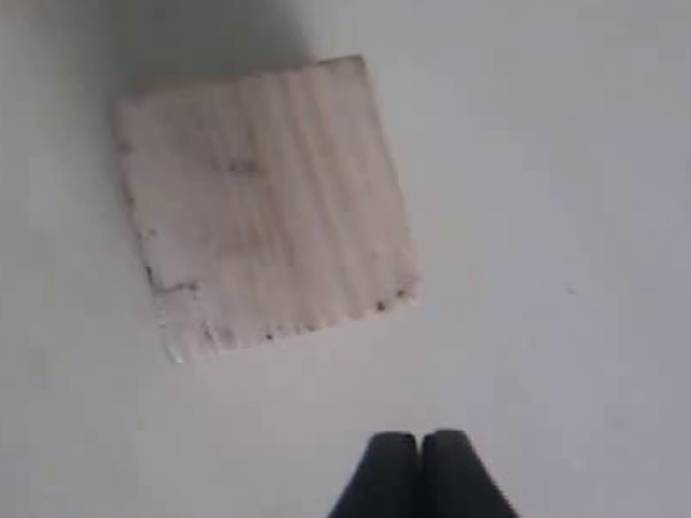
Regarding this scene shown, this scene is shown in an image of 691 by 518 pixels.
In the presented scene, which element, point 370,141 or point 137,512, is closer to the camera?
point 370,141

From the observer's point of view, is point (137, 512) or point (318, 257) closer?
point (318, 257)

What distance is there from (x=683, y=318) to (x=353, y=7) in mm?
116

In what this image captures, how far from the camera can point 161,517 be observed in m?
0.20

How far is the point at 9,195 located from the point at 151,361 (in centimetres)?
4.9

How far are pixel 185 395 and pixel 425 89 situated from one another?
9.4cm

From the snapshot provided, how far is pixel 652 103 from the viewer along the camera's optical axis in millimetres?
217

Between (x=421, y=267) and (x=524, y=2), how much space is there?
74 millimetres

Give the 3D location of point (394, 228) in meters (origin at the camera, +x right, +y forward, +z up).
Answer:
(0.009, 0.157, 0.006)

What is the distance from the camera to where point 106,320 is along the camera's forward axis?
0.20 metres

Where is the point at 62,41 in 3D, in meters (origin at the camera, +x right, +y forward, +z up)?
(-0.065, 0.202, 0.050)

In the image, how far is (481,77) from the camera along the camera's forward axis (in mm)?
212

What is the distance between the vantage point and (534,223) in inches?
8.32

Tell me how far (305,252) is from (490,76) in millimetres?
85

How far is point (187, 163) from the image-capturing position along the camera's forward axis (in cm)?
15.5

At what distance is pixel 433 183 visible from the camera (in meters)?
0.21

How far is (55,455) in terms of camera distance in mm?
196

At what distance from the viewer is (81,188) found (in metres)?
0.20

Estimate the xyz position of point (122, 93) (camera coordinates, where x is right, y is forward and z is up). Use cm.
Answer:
(-5.2, 20.2, 3.9)

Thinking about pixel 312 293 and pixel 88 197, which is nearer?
pixel 312 293
